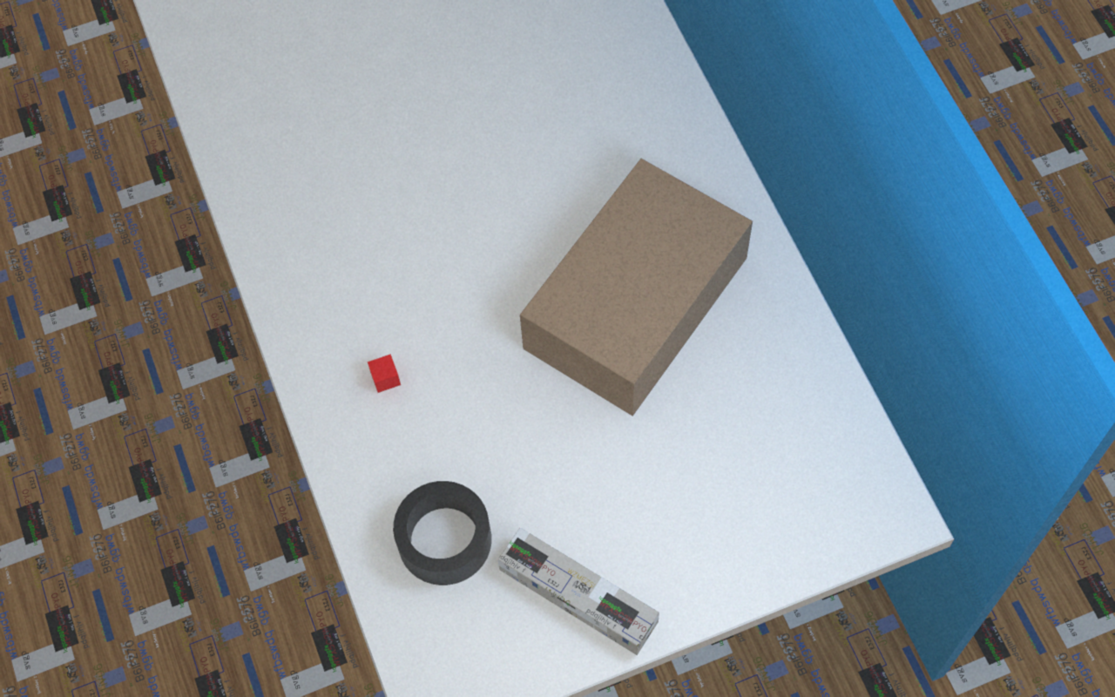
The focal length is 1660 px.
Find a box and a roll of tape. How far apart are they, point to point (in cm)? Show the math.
Box: at (635, 286), depth: about 191.2 cm
Roll of tape: at (432, 502), depth: about 187.4 cm
Gap across the image: about 33.6 cm
Depth gap = 191.2 - 187.4 = 3.8 cm
Total distance = sqrt(gap across the image^2 + depth gap^2) = sqrt(33.6^2 + 3.8^2) = 33.8 cm
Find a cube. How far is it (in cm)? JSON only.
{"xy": [384, 373], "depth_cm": 194.2}
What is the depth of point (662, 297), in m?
1.905
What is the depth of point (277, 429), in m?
2.795
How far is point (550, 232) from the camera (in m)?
2.052
